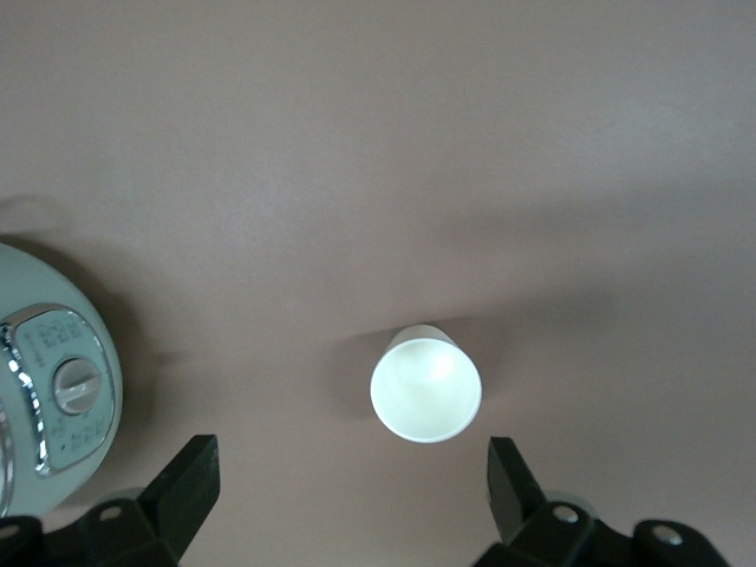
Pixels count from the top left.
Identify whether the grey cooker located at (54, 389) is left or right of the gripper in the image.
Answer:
left
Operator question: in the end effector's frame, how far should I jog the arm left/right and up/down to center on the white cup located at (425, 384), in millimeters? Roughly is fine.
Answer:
right by 47 mm and down by 39 mm
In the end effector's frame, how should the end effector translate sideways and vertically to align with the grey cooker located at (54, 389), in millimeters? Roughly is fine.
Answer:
left by 216 mm and down by 20 mm
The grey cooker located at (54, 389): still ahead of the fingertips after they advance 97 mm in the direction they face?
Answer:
yes
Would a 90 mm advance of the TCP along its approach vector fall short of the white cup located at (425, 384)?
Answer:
yes
